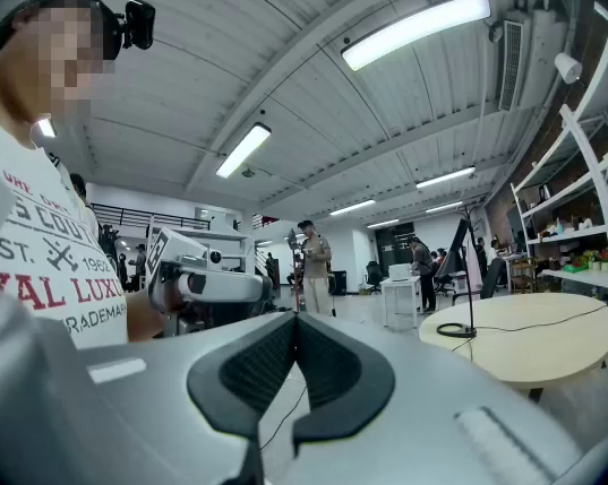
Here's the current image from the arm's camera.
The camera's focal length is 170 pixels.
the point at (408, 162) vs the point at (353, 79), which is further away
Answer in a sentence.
Of the point at (408, 162) and the point at (353, 79), the more remote from the camera is the point at (408, 162).
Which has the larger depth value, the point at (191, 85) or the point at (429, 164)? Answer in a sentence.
Seen from the camera, of the point at (191, 85) and the point at (429, 164) the further one is the point at (429, 164).
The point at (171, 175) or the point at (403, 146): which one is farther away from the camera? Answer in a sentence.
Of the two, the point at (171, 175) and the point at (403, 146), the farther is the point at (171, 175).
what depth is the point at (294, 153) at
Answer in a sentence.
Seen from the camera, the point at (294, 153) lies at a depth of 2.47 m.
